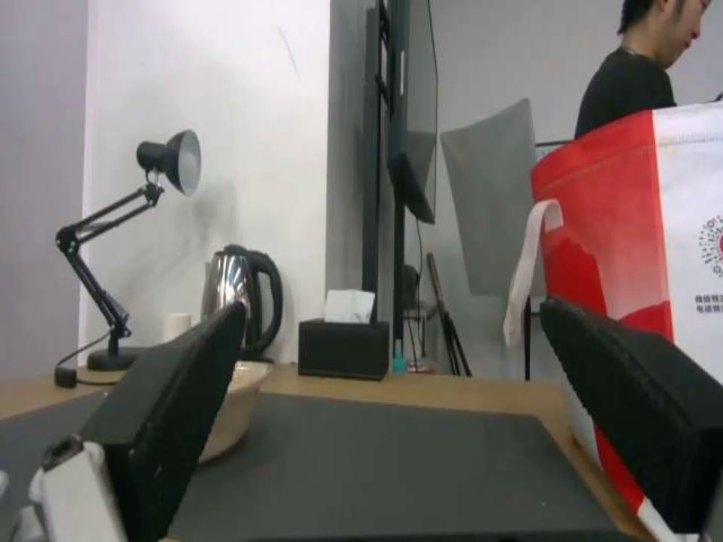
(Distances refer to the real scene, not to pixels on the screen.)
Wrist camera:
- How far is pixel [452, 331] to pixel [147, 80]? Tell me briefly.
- Around 230.6 centimetres, point to point.
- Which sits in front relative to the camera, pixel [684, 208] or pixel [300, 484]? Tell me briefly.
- Pixel [684, 208], by the look of it.
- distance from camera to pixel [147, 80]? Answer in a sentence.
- It's 110.9 centimetres away.
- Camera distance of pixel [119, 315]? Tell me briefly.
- Estimated at 89.1 centimetres.
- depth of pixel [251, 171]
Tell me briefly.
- About 102.0 centimetres from the camera.
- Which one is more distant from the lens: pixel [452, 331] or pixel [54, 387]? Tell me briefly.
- Probably pixel [452, 331].
